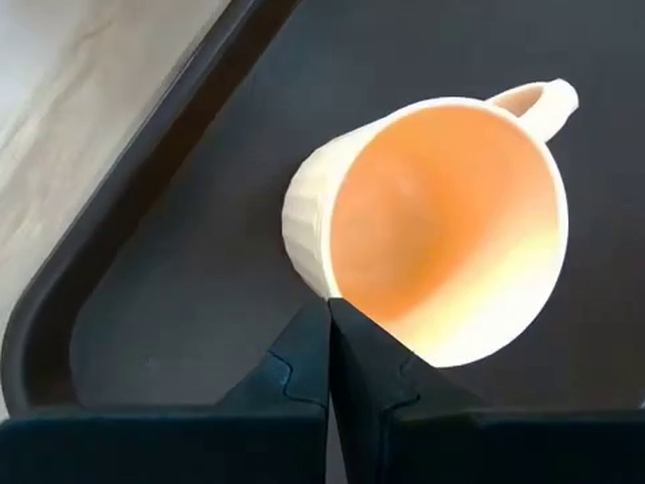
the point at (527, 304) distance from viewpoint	6.0 inches
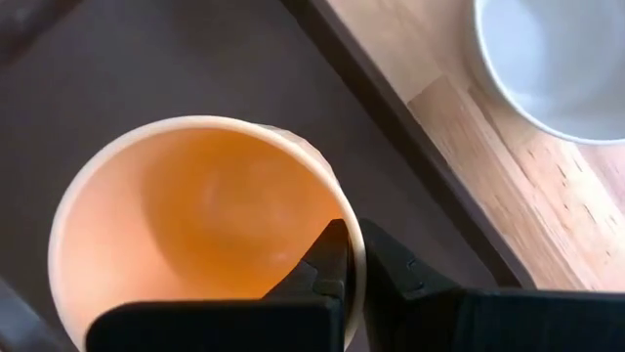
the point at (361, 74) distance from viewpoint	8.9 inches
